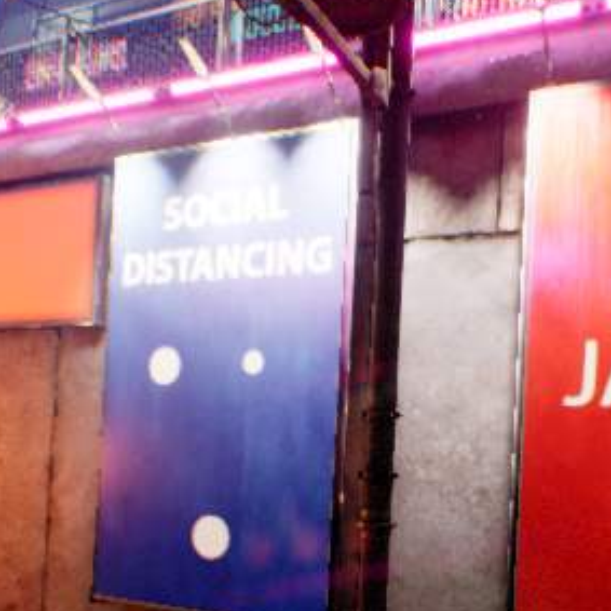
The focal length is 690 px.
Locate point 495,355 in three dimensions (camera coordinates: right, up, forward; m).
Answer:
(1.67, -0.45, 5.91)

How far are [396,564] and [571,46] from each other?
4.65 m

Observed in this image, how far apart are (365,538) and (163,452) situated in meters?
2.72

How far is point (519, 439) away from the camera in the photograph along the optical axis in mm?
4996

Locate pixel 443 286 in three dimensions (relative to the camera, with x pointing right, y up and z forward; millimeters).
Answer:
(1268, 142, 6292)

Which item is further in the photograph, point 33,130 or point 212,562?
point 33,130

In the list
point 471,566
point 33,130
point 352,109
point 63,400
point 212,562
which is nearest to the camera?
point 471,566

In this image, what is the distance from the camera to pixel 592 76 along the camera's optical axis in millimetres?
5833

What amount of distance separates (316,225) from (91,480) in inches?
157

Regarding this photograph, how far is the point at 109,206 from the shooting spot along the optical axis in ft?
27.9

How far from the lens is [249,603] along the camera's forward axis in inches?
230

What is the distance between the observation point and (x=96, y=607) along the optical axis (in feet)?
24.8

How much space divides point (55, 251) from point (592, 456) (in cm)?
653

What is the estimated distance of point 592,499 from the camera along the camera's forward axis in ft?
15.1

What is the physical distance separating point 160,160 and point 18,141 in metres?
3.60

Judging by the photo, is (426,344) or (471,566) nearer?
(471,566)

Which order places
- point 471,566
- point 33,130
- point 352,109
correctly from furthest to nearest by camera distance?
1. point 33,130
2. point 352,109
3. point 471,566

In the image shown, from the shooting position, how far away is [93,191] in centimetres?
857

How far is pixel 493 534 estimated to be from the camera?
218 inches

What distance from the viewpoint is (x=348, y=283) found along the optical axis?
606 centimetres

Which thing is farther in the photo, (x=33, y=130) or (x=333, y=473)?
(x=33, y=130)

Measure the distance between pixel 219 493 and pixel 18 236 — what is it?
449 centimetres

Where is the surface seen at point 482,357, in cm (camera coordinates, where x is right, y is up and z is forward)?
(157, -47, 596)
